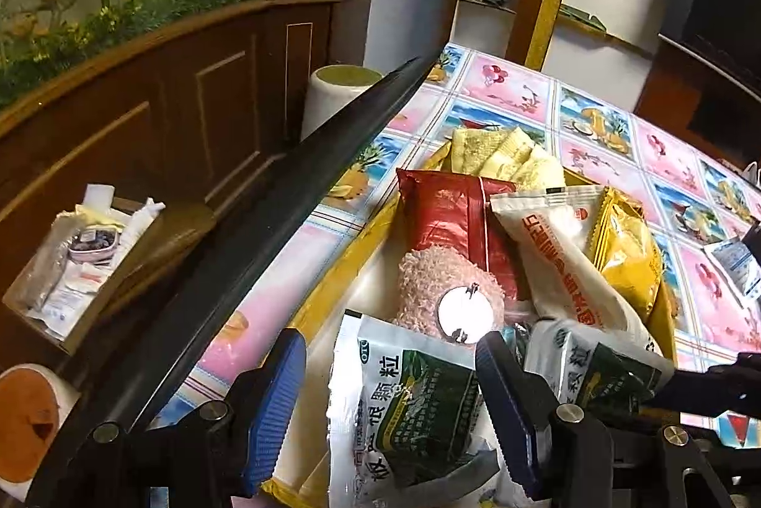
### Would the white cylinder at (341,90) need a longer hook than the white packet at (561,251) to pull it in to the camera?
Yes

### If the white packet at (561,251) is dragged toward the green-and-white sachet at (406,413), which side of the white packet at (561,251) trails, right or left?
Right

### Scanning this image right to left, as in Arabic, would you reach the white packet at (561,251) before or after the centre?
Before

